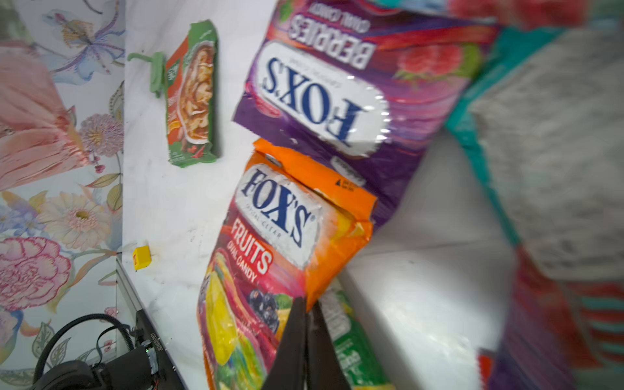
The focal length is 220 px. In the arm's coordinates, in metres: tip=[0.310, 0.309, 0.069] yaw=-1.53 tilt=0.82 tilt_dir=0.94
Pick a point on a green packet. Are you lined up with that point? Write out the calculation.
Green packet: at (362, 370)
Where the gripper would land if lowered vertically: (357, 270)
Gap right in the picture ≈ 0.015 m
Gap up in the picture ≈ -0.035 m
Picture right, in the arm's axes = (cos(yaw), sin(yaw)) = (cos(-1.53), sin(-1.53)) = (0.041, -0.999)
Picture up, in the arm's axes = (-sin(yaw), cos(yaw)) = (0.999, 0.041)
Move = gap right * picture right + gap up * picture up = 0.015 * (0.041, -0.999) + (-0.035) * (0.999, 0.041) = (-0.034, -0.016) m
Goal = tip + move = (0.310, 0.309) + (-0.034, -0.016) = (0.276, 0.293) m
Distance to move = sqrt((-0.034)^2 + (-0.016)^2) = 0.038 m
Lined up (within 0.02 m)? 0.038 >= 0.02, so no
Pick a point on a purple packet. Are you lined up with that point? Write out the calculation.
Purple packet: at (360, 73)
Where the gripper would land if lowered vertically: (357, 270)
Gap right in the picture ≈ 0.017 m
Gap up in the picture ≈ 0.099 m
Picture right, in the arm's axes = (cos(yaw), sin(yaw)) = (cos(-1.53), sin(-1.53)) = (0.041, -0.999)
Picture up, in the arm's axes = (-sin(yaw), cos(yaw)) = (0.999, 0.041)
Move = gap right * picture right + gap up * picture up = 0.017 * (0.041, -0.999) + 0.099 * (0.999, 0.041) = (0.100, -0.013) m
Goal = tip + move = (0.310, 0.309) + (0.100, -0.013) = (0.410, 0.296) m
Distance to move = sqrt(0.100^2 + (-0.013)^2) = 0.101 m
Lined up (within 0.02 m)? 0.101 >= 0.02, so no
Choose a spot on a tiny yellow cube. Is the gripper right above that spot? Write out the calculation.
Tiny yellow cube: at (141, 257)
Where the gripper would land if lowered vertically: (357, 270)
Gap right in the picture ≈ -0.403 m
Gap up in the picture ≈ -0.069 m (as if seen from straight overhead; perspective puts the point's pixel above the landing spot)
Picture right, in the arm's axes = (cos(yaw), sin(yaw)) = (cos(-1.53), sin(-1.53)) = (0.041, -0.999)
Picture up, in the arm's axes = (-sin(yaw), cos(yaw)) = (0.999, 0.041)
Move = gap right * picture right + gap up * picture up = -0.403 * (0.041, -0.999) + (-0.069) * (0.999, 0.041) = (-0.085, 0.400) m
Goal = tip + move = (0.310, 0.309) + (-0.085, 0.400) = (0.225, 0.709) m
Distance to move = sqrt((-0.085)^2 + 0.400^2) = 0.409 m
Lined up (within 0.02 m)? 0.409 >= 0.02, so no
